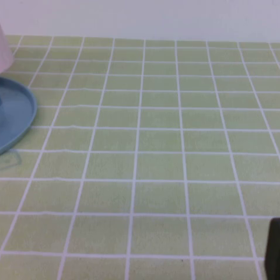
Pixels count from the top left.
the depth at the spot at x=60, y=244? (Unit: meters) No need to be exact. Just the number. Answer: 0.28
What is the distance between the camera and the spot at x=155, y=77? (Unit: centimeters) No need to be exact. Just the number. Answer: 49
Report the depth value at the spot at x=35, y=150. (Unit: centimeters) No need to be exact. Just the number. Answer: 37
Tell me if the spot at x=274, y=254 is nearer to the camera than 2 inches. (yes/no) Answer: No
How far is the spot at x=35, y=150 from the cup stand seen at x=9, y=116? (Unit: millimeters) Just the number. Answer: 71
